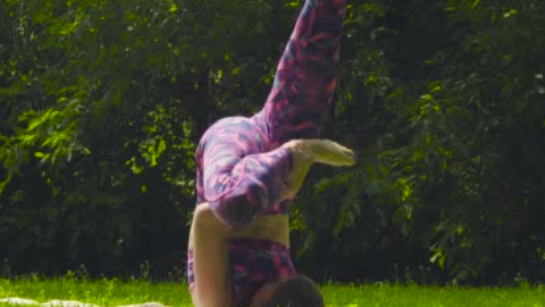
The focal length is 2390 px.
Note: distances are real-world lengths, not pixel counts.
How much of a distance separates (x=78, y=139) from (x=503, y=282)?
440cm

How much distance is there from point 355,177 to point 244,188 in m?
10.2

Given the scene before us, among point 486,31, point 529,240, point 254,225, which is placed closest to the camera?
point 254,225

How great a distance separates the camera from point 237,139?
11112mm

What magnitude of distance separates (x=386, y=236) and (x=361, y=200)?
3111 mm

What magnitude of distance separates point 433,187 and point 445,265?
3438mm

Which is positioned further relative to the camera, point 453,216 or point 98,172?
point 98,172

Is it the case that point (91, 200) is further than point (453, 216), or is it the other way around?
point (91, 200)

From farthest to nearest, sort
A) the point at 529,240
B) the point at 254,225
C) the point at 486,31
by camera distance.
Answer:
the point at 529,240, the point at 486,31, the point at 254,225

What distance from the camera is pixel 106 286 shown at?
19884 millimetres

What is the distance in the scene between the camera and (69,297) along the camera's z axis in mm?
17728

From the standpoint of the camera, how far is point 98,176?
25.7 m

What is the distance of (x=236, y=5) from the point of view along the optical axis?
838 inches

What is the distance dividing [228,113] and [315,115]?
12.7 metres

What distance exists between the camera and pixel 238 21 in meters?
21.3

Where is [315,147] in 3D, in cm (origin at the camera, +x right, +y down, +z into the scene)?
(19, -3, 1064)

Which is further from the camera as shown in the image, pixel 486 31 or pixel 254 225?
pixel 486 31

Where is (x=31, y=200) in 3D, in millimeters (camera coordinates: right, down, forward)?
(-2692, 524, 26661)

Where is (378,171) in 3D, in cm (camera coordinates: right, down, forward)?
(90, 15, 2009)

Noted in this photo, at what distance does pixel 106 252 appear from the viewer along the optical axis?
25.8 m

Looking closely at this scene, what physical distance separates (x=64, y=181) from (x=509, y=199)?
6377mm

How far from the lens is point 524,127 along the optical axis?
2135 centimetres

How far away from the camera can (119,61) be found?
21.5 m
